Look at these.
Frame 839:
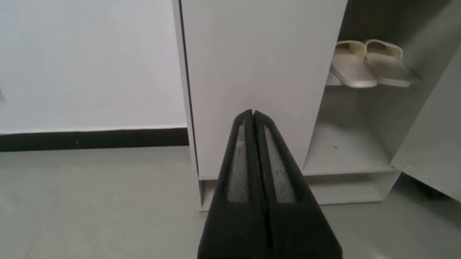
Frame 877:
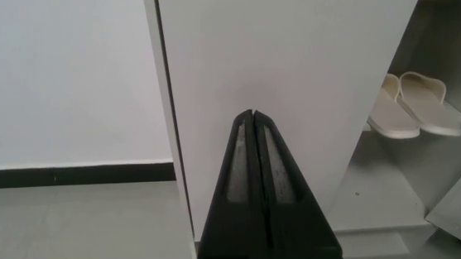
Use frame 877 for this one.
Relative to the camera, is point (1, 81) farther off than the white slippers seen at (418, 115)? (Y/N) Y.
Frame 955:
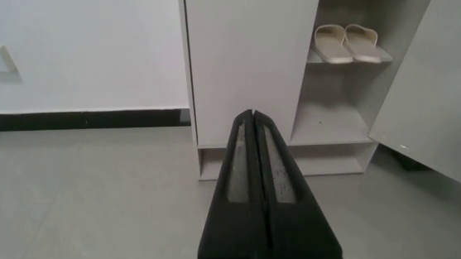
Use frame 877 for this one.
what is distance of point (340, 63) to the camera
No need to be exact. 32 centimetres.
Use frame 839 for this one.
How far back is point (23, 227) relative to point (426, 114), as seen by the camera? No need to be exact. 16 centimetres.
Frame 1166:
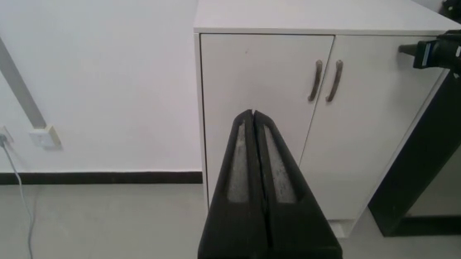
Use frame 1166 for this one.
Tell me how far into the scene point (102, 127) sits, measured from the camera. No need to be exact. 107 centimetres.
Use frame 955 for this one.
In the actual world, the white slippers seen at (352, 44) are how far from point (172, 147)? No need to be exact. 69 centimetres.
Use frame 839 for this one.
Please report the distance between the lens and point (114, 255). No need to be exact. 73 centimetres.
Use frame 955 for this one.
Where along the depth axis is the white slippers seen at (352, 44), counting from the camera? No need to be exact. 76 centimetres.
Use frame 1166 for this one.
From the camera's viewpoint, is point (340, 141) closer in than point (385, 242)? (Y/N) Y.
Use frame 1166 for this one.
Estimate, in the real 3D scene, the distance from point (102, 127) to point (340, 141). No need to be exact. 88 centimetres.
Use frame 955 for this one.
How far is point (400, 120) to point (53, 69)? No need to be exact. 112 centimetres.
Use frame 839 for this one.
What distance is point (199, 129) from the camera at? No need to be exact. 59 centimetres.
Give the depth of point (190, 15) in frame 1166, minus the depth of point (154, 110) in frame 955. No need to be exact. -26 centimetres.
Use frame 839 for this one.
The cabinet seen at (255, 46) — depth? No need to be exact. 48 centimetres.
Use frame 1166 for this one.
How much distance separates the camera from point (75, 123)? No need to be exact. 106 centimetres.
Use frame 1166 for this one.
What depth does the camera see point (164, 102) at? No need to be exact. 101 centimetres.
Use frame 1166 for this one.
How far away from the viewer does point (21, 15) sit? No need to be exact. 80 centimetres.
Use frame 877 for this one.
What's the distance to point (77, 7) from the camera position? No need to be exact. 54 centimetres.
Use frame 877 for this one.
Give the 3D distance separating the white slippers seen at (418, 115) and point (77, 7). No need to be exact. 69 centimetres.
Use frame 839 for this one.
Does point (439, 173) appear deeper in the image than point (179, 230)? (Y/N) N.
